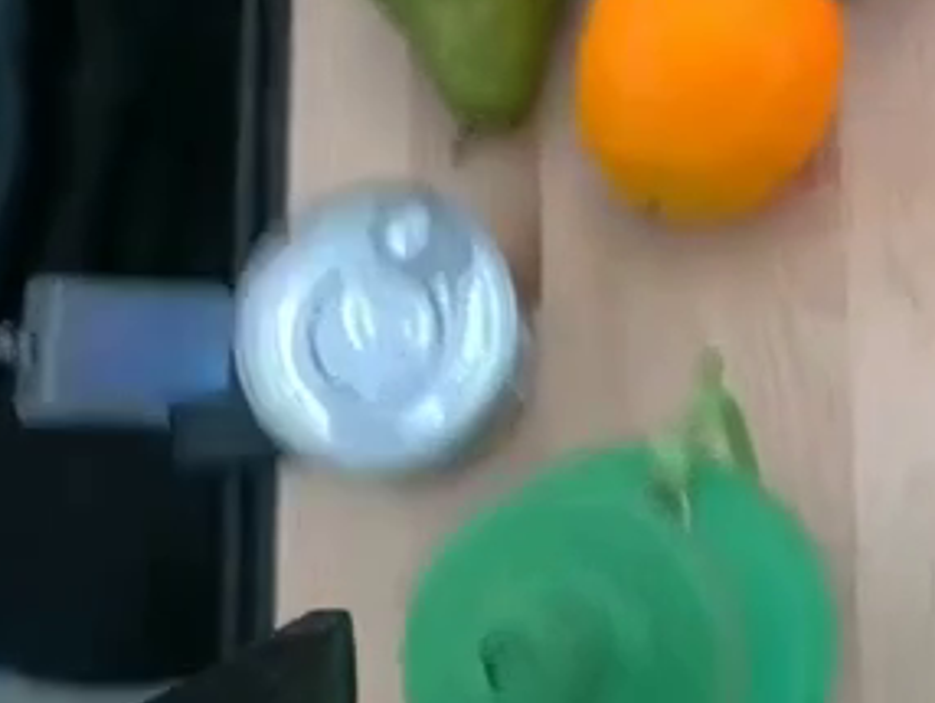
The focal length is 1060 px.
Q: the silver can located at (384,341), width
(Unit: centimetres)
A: 8.7 cm
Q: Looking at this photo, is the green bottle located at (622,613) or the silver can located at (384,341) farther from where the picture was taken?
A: the silver can
